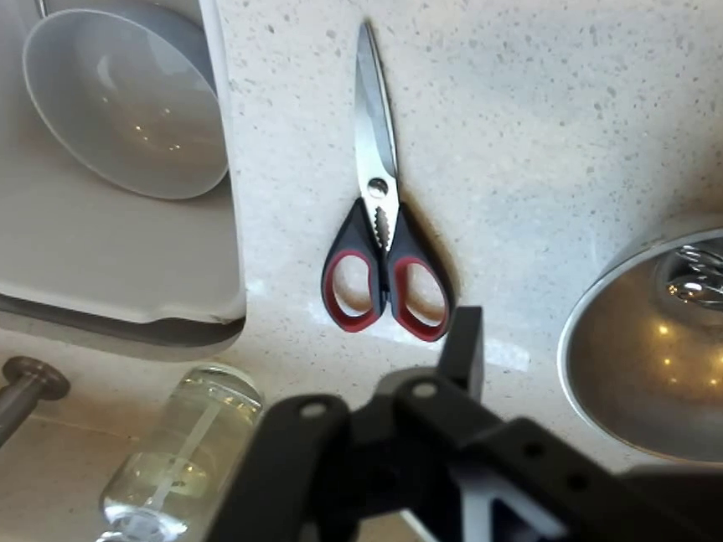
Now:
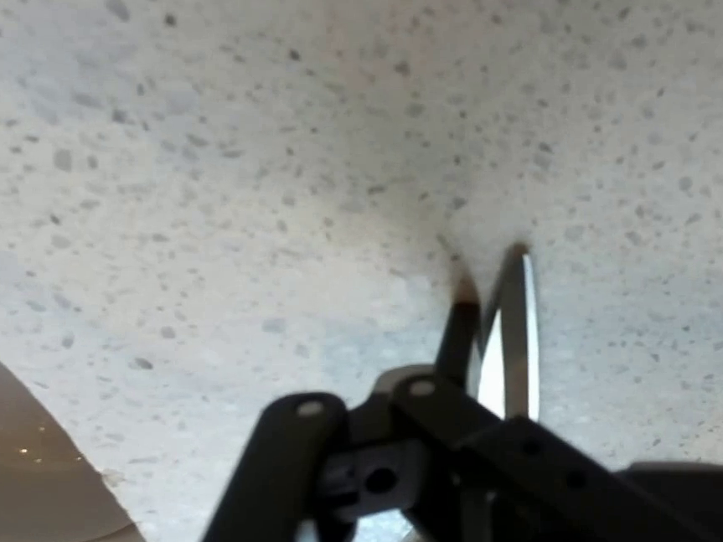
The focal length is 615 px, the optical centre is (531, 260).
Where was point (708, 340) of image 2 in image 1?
[529, 136]
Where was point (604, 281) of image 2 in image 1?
[482, 76]
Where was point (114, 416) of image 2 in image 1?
[248, 51]
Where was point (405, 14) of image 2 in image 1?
out of view
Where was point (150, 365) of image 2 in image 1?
[273, 31]
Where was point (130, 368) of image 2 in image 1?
[264, 28]
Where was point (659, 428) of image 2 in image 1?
[497, 183]
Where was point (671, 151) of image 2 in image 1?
[523, 19]
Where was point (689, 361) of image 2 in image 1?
[518, 145]
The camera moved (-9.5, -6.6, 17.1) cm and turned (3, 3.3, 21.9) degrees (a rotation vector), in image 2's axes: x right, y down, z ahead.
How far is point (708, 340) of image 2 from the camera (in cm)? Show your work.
Match in image 1: (529, 136)
Lens distortion: small
With the camera's turn undone = (529, 136) rotated by (-3, -3.3, -21.9) degrees = (455, 184)
Parallax in x = 455 - 708 = -253 px
Pixels from centre = 455 - 531 = -76 px
Depth = (focal length * move right - pixels from centre * move ahead) / parallax = (615 * (-9.5) - (-76) * 17.1) / (-253) = (-5842.5 - (-1299.6)) / (-253) = -4542.9 / (-253) = 18.0 cm
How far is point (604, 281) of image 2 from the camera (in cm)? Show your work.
Match in image 1: (482, 76)
Lens distortion: small
With the camera's turn undone = (482, 76) rotated by (-3, -3.3, -21.9) degrees = (389, 146)
Parallax in x = 389 - 604 = -215 px
Pixels from centre = 389 - 531 = -142 px
Depth = (focal length * move right - pixels from centre * move ahead) / parallax = (615 * (-9.5) - (-142) * 17.1) / (-215) = (-5842.5 - (-2428.2)) / (-215) = -3414.3 / (-215) = 15.9 cm
